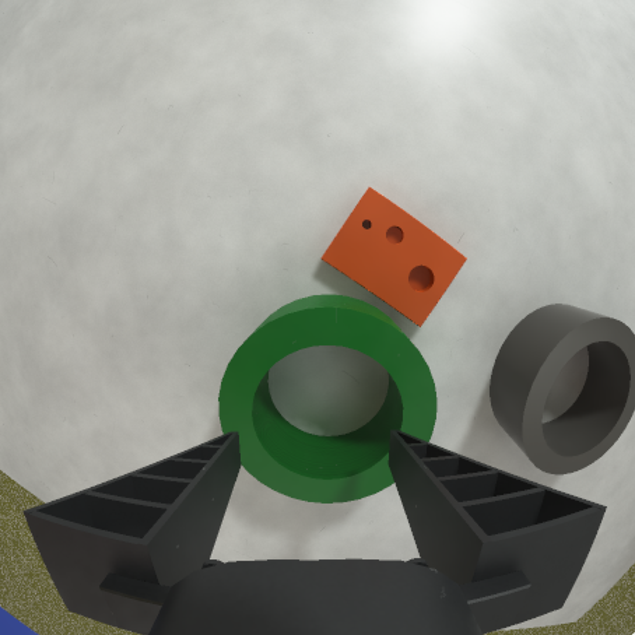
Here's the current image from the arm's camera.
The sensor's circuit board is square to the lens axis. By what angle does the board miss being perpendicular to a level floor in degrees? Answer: roughly 79°
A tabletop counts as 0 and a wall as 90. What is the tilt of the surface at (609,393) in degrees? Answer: roughly 90°
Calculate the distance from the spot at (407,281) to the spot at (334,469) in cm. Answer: roughly 11.3 centimeters
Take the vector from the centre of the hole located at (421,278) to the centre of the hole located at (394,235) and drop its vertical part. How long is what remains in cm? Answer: roughly 2.9 centimeters
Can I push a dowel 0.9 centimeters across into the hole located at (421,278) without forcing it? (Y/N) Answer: Y
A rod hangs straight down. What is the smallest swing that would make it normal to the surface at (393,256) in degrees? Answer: roughly 0°
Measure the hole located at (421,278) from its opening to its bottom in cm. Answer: roughly 0.8 centimeters
